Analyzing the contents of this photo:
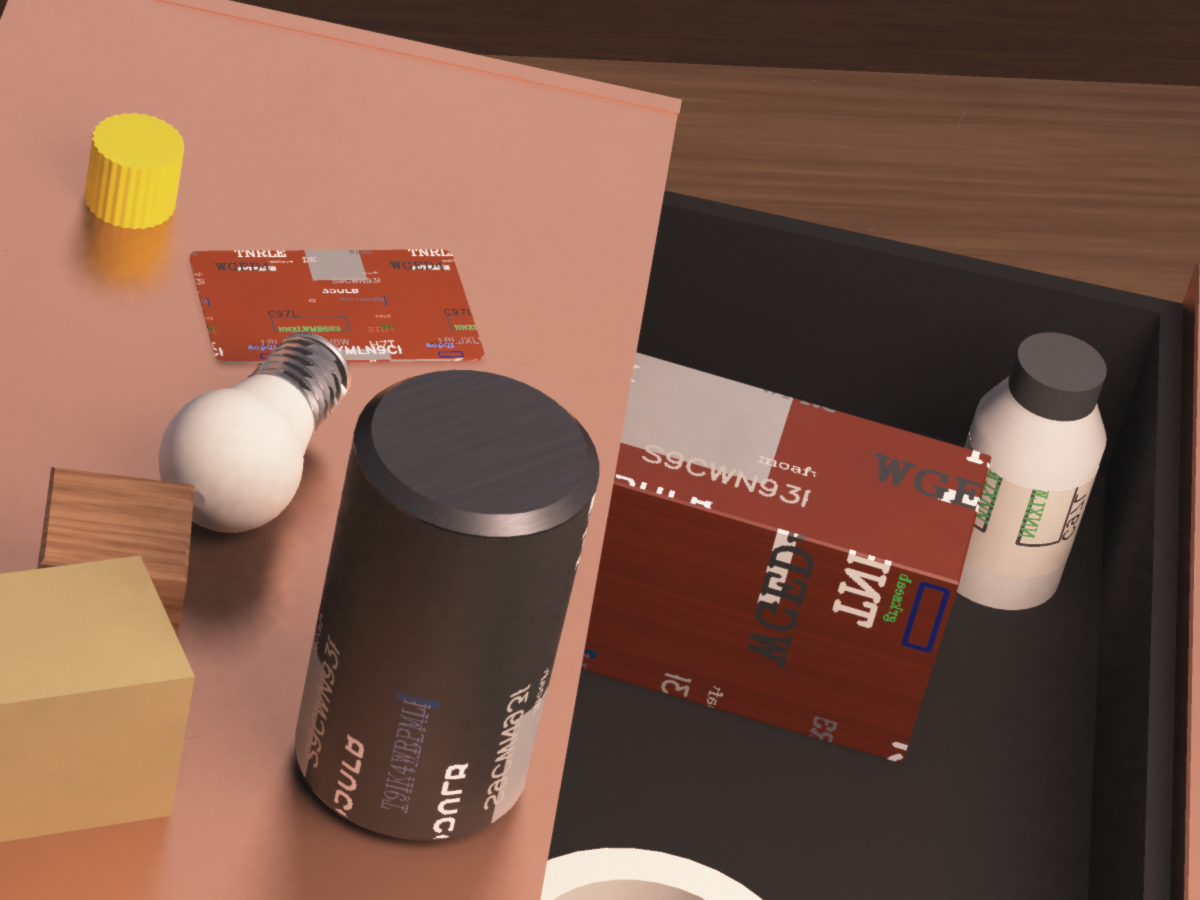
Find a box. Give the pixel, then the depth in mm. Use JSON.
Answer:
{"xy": [779, 557], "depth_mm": 1409}

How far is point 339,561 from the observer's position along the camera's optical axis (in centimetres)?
119.9

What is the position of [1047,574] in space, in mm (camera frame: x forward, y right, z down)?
(1513, 151, 42)

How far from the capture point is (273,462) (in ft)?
4.26

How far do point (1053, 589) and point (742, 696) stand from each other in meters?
0.14

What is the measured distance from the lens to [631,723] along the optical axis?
1.44 metres

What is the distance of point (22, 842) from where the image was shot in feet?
3.98

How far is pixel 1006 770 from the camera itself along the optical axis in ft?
4.78

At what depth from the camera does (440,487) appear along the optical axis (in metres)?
1.17

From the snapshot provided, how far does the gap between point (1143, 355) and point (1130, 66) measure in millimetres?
2066

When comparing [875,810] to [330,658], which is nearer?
[330,658]

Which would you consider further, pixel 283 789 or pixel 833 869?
pixel 833 869

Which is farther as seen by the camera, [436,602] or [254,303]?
[254,303]

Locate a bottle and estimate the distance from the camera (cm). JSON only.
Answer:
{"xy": [1034, 470], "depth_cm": 147.8}

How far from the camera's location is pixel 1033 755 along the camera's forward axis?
1.47 metres

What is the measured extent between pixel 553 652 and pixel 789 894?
21.0 centimetres

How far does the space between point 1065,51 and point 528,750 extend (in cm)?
240.7

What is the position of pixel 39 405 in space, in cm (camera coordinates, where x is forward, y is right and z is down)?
(135.1, -16.9, -1.3)

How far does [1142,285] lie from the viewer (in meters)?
1.87
